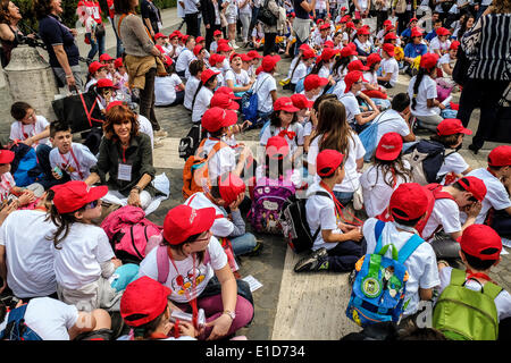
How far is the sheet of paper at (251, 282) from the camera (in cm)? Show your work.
Edges: (246, 275), (257, 290)
True size ≈ 17.1 cm
Size in pixels = √((257 - 246)² + (290 - 275)²) = 19 px
Focal length ≈ 380 px
Distance from the camera = focal length × true size / size in pixels = 380 × 17.1 / 19 = 342.0 cm
